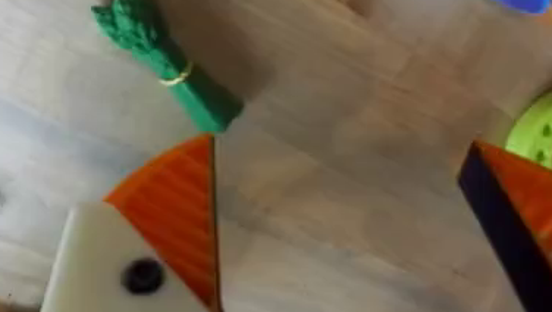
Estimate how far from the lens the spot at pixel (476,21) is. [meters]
0.370m
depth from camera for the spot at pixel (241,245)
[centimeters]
36.2cm
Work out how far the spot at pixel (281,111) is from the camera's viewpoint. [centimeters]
34.3cm
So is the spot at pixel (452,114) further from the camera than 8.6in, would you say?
Yes
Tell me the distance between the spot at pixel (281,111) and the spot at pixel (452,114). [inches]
4.9in
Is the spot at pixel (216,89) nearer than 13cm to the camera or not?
No
